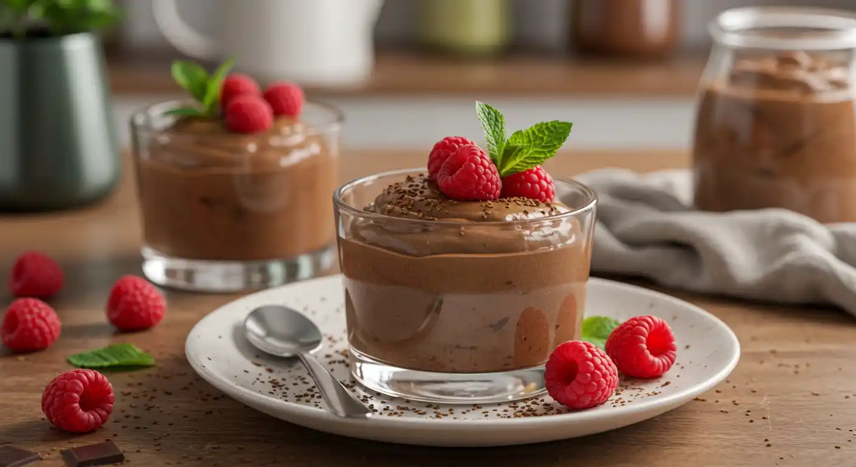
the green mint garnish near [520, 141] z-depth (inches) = 21.9
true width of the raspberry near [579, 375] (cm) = 2.3
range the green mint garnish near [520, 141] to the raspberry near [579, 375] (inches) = 3.4
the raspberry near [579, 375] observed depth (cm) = 51.5
